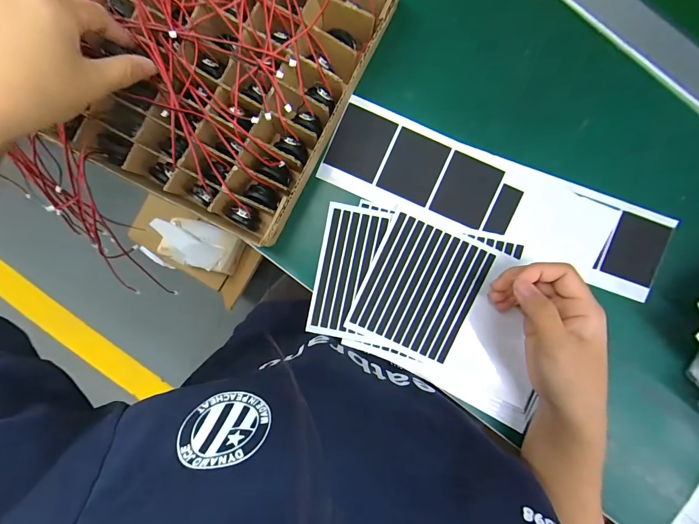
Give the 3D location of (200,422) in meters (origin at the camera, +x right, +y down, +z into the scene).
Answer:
(-0.083, 0.089, 0.183)

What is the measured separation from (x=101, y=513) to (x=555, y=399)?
273mm

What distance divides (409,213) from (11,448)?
296 mm

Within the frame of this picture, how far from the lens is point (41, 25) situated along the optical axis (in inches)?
7.10

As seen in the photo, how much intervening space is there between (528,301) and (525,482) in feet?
0.407

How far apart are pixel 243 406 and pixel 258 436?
0.084 feet

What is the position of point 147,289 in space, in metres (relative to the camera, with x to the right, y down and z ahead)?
(-0.516, 0.072, 0.841)

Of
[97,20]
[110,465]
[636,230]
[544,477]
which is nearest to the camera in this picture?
[110,465]

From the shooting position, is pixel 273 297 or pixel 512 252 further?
pixel 273 297

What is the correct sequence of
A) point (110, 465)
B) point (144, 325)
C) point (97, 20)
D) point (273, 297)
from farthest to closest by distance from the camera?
point (144, 325) → point (273, 297) → point (97, 20) → point (110, 465)

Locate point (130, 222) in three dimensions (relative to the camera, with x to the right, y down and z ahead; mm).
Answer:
(-534, -95, 805)

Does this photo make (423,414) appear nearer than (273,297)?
Yes

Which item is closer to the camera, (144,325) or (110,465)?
(110,465)

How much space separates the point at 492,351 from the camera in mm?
325

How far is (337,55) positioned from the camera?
0.872 feet

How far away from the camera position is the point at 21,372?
0.225m

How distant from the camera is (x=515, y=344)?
0.296 m

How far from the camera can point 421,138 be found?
30.4cm

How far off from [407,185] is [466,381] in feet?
0.821

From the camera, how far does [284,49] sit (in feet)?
0.835

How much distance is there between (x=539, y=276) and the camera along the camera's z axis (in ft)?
0.829

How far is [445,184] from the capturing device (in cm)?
30.2

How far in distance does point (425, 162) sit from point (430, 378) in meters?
0.276
